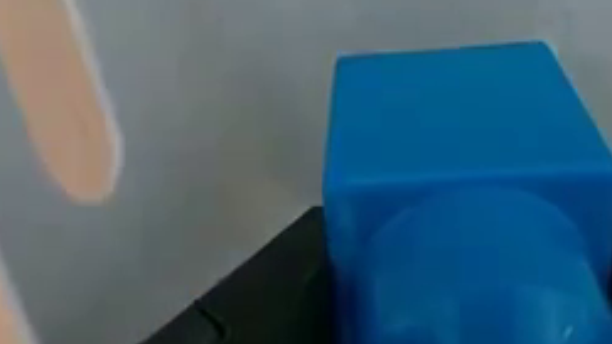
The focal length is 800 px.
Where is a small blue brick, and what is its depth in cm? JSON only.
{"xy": [473, 234], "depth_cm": 7.7}
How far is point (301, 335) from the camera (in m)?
0.072
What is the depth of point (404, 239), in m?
0.080
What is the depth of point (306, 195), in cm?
16.3
